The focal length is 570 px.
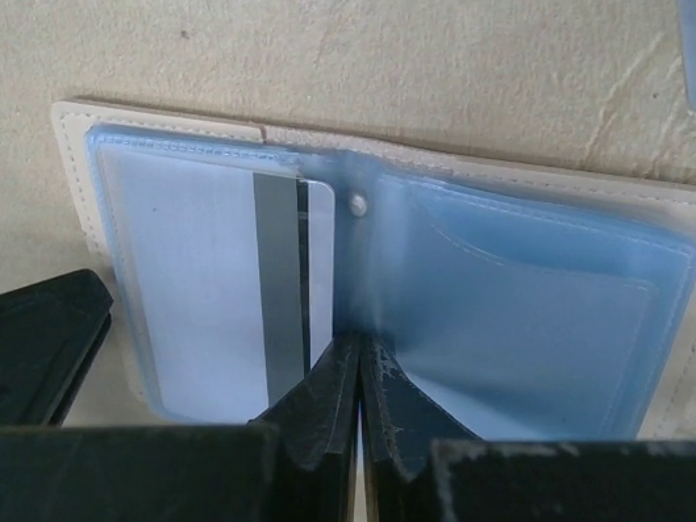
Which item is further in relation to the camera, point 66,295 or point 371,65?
point 66,295

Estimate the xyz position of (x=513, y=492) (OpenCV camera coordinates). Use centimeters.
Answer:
(0.9, 1.3, 3.1)

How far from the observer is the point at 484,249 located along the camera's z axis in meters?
0.12

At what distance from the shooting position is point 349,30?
0.374 feet

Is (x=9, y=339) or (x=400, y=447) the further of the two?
(x=9, y=339)

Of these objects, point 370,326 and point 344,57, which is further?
point 370,326

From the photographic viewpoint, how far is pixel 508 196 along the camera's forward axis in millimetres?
120

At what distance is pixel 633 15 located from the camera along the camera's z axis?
0.316 feet

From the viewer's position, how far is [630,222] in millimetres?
113

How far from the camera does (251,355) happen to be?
0.523 feet

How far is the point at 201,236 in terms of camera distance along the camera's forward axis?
144mm

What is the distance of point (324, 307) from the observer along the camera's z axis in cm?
14.4

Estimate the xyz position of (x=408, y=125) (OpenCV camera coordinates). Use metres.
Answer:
(0.013, -0.029, 0.120)

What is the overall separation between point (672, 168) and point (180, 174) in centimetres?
10.7

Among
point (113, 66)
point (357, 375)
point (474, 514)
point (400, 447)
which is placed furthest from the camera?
point (113, 66)

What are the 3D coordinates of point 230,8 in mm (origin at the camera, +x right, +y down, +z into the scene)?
(-25, -53, 120)

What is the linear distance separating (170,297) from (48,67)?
6.6cm

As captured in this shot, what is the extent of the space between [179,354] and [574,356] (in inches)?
4.27

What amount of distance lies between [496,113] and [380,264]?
0.144ft

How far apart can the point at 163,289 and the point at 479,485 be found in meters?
0.14

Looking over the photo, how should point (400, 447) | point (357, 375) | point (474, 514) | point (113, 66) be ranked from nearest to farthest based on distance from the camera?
point (474, 514), point (400, 447), point (357, 375), point (113, 66)

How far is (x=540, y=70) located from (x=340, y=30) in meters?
0.04

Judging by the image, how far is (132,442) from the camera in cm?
3.4
